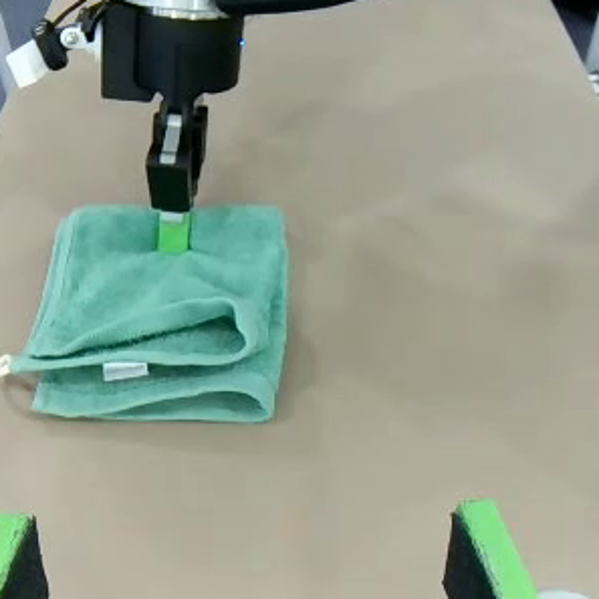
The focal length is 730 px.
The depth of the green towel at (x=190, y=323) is 50.1 cm.
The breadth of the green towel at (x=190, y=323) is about 17.9 cm.
